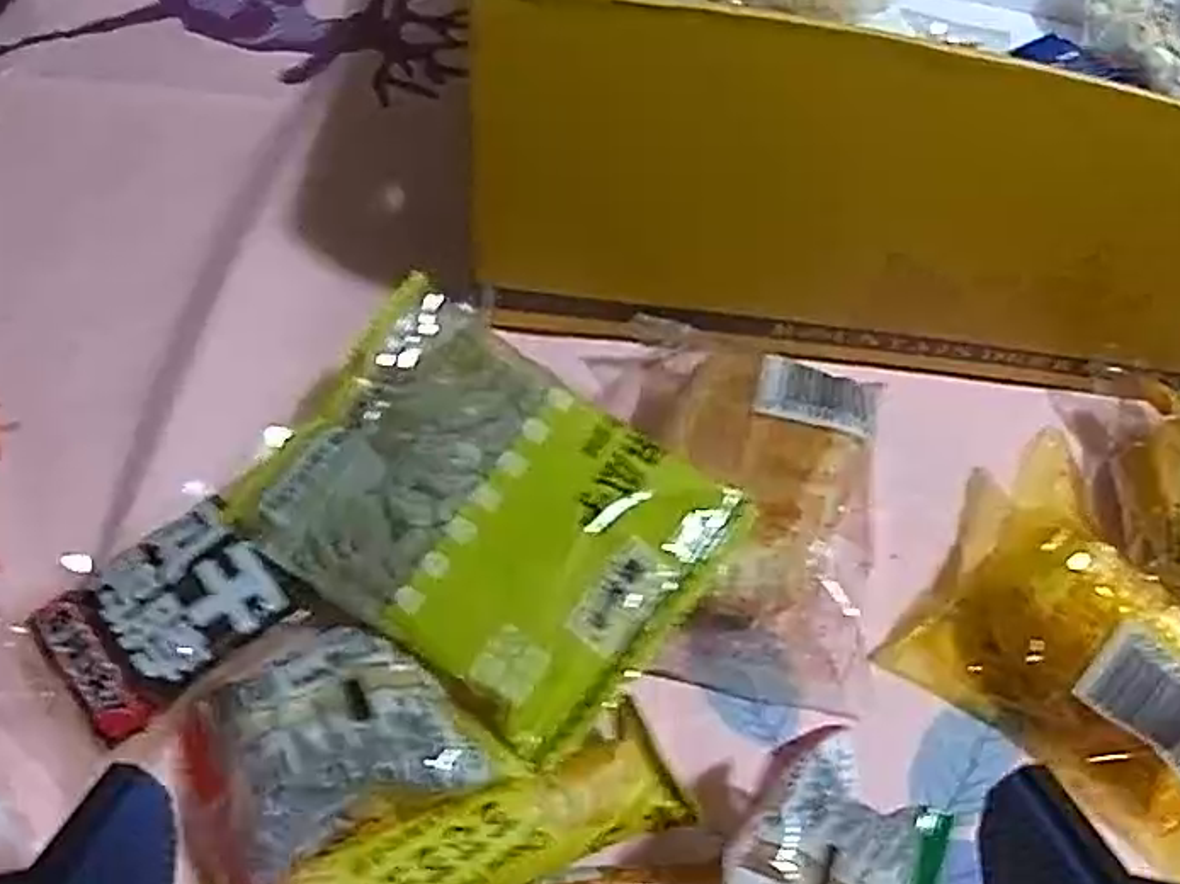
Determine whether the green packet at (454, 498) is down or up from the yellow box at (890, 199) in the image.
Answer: down
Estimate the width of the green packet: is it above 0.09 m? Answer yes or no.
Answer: no
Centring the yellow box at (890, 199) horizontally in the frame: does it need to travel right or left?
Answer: left
